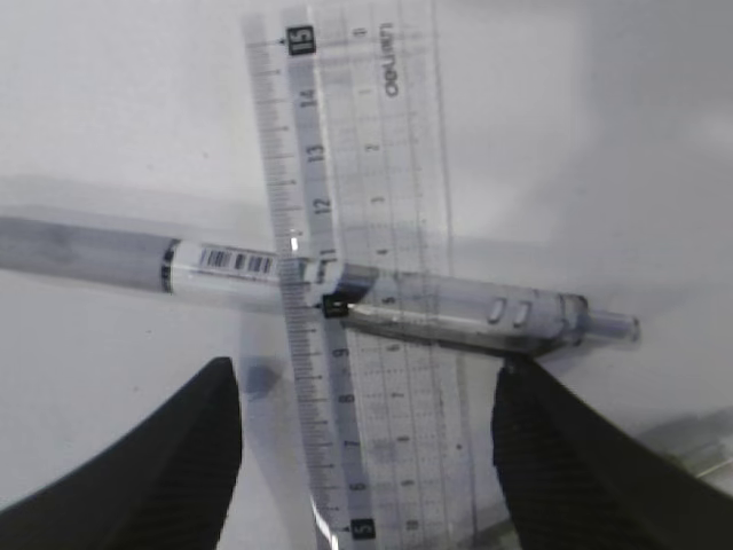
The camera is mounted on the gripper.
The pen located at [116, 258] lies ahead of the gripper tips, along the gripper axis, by 0.005 meters.
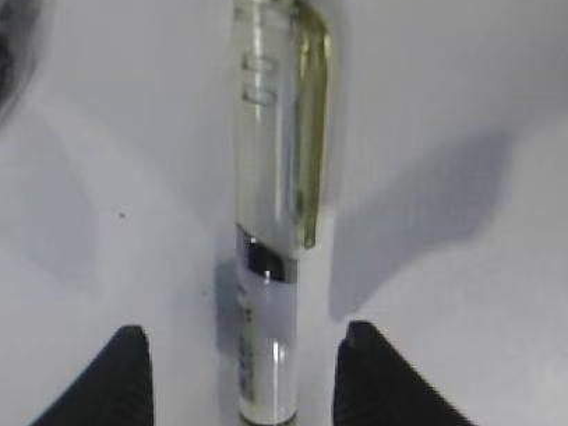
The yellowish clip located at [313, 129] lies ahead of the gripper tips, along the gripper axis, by 0.012 meters.
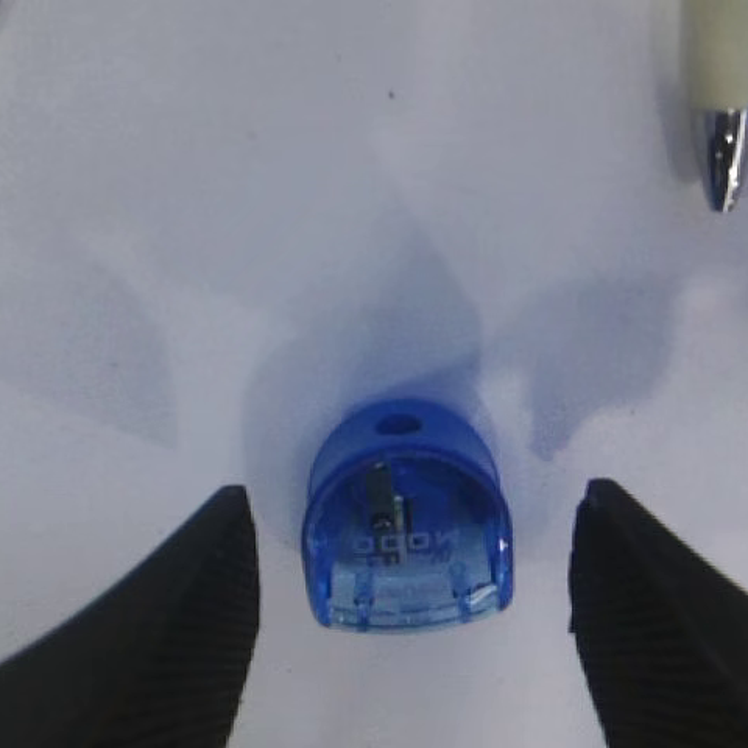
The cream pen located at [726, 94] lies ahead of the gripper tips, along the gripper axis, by 0.018 meters.
